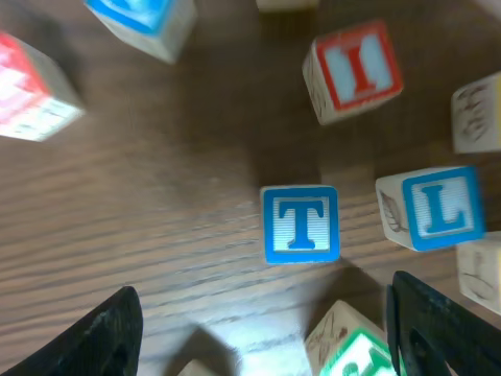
In its own frame, the gripper should go toward the block at (350, 66) by 1.5in to the right and 2.3in up.
The camera sees the block at (350, 66) at a depth of 5.3in.
